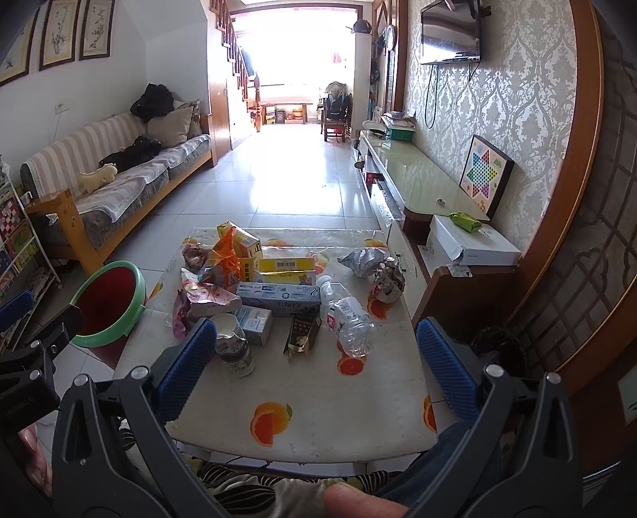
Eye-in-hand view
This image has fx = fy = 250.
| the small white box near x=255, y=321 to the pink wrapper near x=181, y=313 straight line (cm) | 13 |
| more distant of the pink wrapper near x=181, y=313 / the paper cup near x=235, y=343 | pink wrapper |
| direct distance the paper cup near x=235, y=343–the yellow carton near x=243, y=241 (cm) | 25 |
